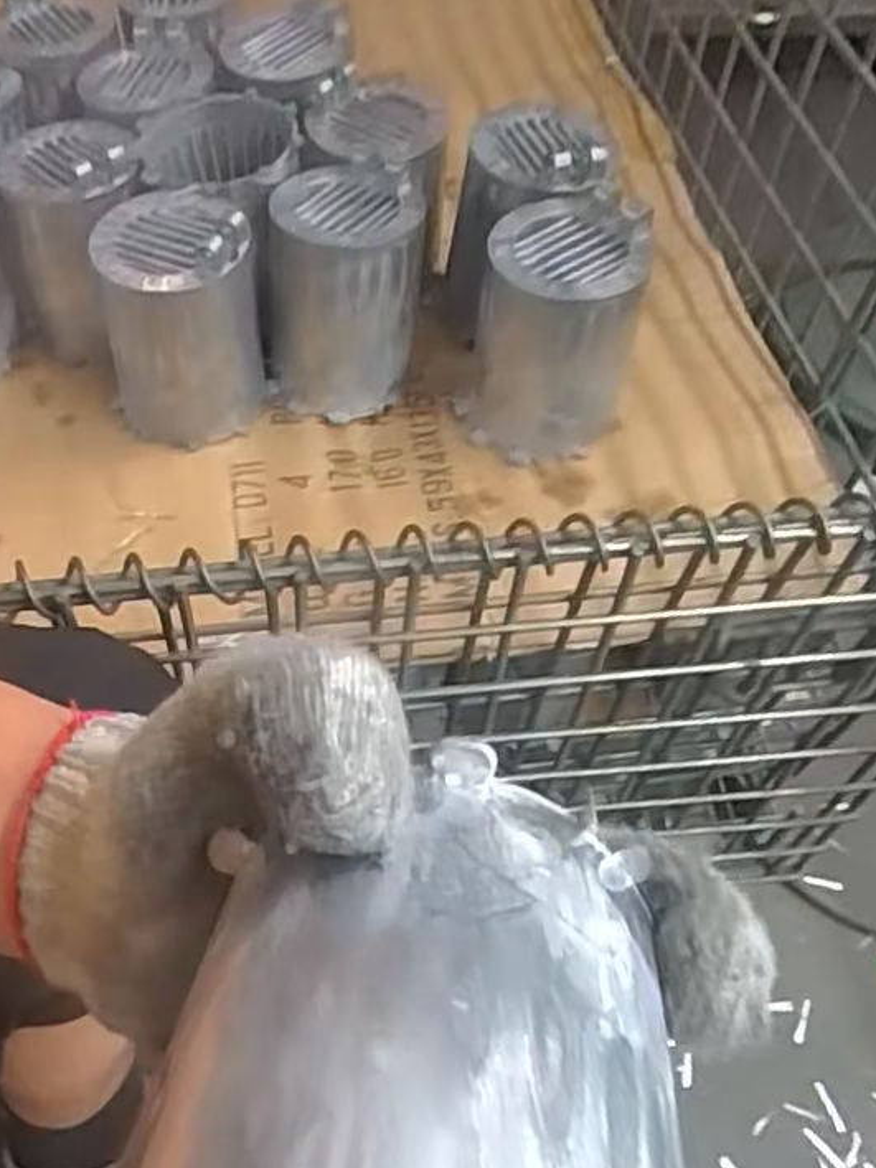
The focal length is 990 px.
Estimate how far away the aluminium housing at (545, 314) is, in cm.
56.6
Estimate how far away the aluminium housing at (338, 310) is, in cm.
59.8
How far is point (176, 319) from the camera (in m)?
0.534
